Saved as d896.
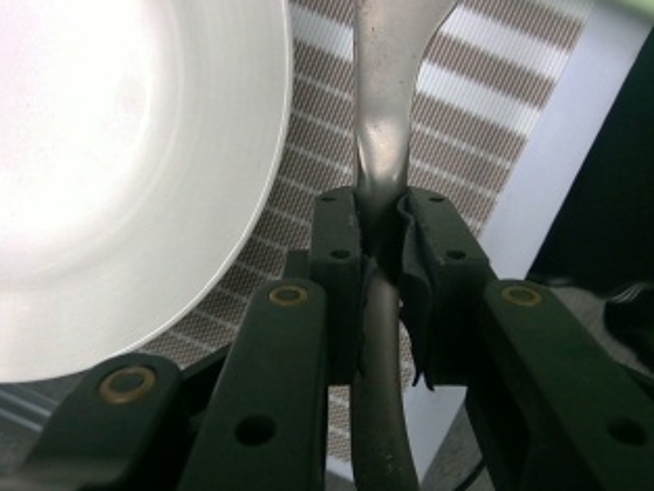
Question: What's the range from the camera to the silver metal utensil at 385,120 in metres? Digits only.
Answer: 0.095

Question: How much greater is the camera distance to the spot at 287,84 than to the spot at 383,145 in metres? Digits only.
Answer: 0.043

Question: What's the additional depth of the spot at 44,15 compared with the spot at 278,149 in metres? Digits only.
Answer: 0.030

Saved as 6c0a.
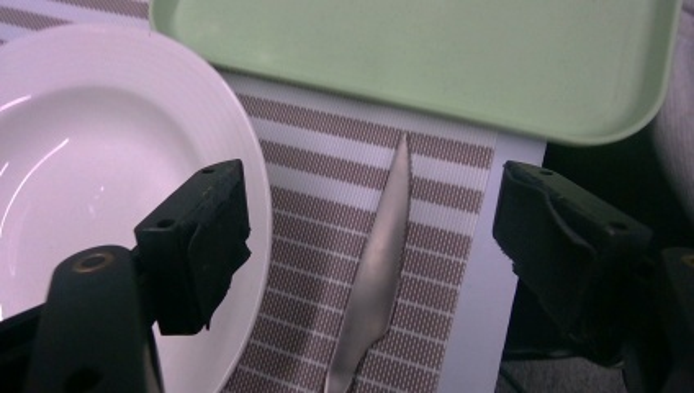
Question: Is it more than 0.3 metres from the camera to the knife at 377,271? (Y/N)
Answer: N.

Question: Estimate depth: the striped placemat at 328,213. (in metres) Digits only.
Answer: 0.182

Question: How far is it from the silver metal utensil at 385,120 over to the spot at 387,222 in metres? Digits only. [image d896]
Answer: 0.022

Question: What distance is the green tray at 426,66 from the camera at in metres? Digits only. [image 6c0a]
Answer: 0.188

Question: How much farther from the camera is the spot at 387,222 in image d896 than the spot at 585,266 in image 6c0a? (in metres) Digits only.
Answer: 0.029

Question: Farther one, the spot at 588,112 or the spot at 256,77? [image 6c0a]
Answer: spot at 256,77

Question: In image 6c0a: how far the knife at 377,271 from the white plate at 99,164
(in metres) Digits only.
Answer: 0.164

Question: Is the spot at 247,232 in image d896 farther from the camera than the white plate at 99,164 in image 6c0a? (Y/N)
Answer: N.

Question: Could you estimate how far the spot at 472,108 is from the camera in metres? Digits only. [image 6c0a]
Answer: 0.181

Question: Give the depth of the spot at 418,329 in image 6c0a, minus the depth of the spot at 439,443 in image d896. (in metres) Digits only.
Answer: -0.028

